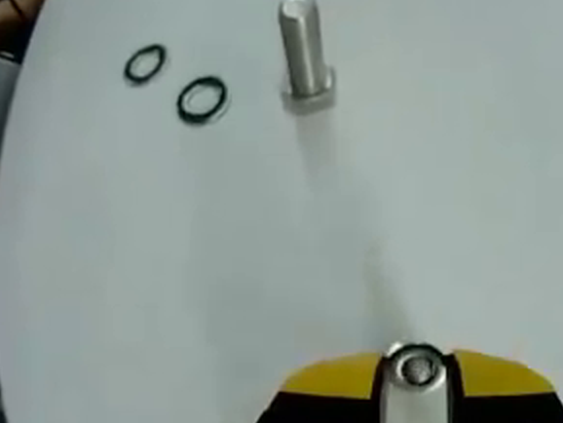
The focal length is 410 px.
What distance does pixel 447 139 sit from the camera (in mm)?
209

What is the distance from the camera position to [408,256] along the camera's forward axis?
191mm

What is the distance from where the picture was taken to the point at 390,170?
209mm

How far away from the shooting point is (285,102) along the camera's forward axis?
0.24 m

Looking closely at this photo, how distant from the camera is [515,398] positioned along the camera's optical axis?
73 millimetres

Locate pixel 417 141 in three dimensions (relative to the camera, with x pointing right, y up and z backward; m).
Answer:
(0.073, 0.038, -0.212)

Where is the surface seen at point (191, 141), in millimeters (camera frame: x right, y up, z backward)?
(-54, 40, -240)

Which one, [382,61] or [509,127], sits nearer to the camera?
[509,127]

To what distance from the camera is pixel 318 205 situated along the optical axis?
0.21 meters

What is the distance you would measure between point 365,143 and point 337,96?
3.6cm

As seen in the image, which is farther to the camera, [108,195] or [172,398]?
[108,195]

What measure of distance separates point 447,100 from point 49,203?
261mm

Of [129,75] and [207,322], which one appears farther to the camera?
[129,75]

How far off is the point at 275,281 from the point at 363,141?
88 millimetres

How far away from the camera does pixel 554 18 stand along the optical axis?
0.23 meters

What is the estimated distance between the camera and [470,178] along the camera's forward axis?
7.82 inches

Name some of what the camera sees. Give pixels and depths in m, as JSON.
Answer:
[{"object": "small washer", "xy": [415, 367], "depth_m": 0.126}]

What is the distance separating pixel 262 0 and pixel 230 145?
0.12 metres
